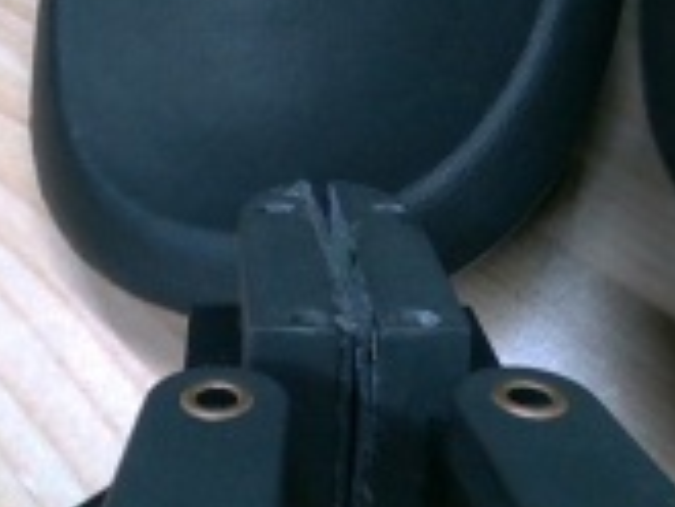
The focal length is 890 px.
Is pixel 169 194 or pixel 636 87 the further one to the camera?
pixel 636 87

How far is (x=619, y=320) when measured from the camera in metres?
0.130

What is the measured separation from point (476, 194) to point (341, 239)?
2.3 centimetres

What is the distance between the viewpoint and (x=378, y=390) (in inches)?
3.08

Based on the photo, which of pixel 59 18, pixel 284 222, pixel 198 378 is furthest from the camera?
pixel 59 18

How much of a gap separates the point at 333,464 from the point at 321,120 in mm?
52

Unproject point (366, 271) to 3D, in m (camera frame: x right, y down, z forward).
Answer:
(0.002, 0.002, 0.085)

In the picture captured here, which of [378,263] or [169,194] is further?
[169,194]

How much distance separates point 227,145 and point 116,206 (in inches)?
0.66

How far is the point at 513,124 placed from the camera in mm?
109

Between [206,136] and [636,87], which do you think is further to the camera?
[636,87]

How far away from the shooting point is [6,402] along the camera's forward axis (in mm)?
134

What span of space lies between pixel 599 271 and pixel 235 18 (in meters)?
0.065

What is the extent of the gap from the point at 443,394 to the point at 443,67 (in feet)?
0.169

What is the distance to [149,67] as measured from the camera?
128mm

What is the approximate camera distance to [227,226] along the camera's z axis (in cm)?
11.0

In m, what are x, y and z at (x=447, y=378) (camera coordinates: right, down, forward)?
(0.009, 0.011, 0.079)

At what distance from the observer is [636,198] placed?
0.138m

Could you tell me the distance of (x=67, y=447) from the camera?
130 mm

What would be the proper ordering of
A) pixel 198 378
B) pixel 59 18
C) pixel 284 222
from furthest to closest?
pixel 59 18
pixel 284 222
pixel 198 378

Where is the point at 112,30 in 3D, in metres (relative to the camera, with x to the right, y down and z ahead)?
(-0.035, -0.035, 0.134)

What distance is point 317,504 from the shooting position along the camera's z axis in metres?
0.082
